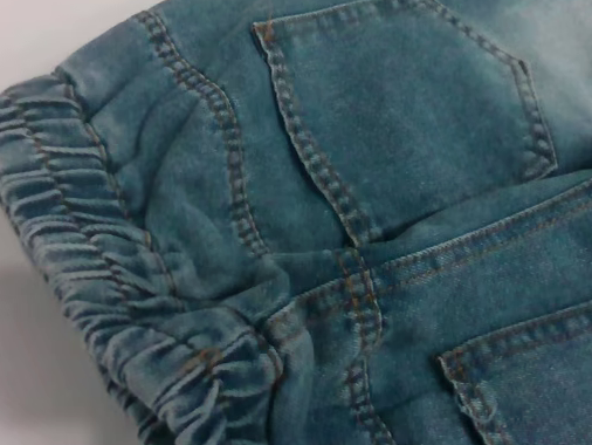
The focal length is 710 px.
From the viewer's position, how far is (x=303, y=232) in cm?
27.9

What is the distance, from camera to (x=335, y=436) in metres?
0.237

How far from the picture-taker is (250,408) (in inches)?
8.54

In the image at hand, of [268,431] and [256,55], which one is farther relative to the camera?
[256,55]

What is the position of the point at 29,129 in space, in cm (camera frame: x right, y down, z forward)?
(-9.7, -3.4, 25.7)

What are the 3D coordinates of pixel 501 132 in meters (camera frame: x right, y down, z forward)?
(0.091, -0.040, 0.323)

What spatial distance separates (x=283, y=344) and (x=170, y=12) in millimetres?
157

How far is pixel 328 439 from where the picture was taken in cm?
23.6

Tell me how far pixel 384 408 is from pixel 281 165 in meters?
0.103

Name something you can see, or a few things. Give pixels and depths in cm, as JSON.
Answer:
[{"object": "shorts", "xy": [392, 252], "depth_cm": 24.7}]

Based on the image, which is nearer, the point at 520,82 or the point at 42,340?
the point at 42,340

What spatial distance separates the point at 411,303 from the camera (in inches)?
9.63

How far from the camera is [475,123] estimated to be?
0.325 m

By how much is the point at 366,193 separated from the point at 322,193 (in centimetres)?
1.9

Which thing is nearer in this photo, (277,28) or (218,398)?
(218,398)

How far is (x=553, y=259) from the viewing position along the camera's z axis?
0.881 ft

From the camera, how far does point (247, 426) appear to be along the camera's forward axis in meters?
0.217

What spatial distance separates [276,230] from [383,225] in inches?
1.72
